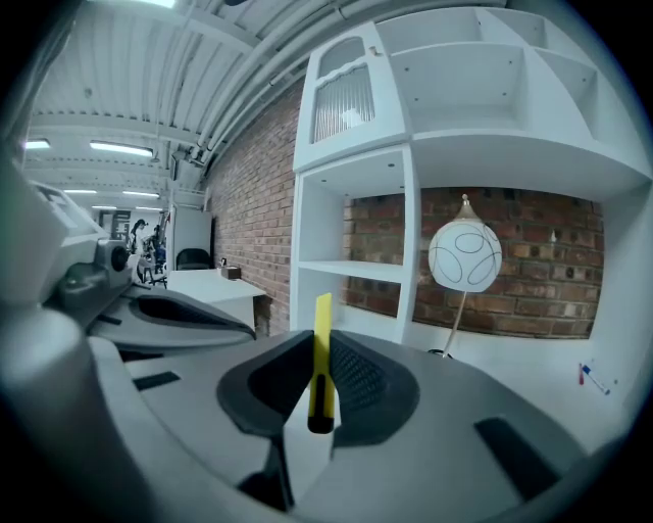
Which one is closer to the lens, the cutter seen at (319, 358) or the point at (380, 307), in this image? cutter seen at (319, 358)
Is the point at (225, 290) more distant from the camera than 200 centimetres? No.
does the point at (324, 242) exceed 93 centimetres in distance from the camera No.
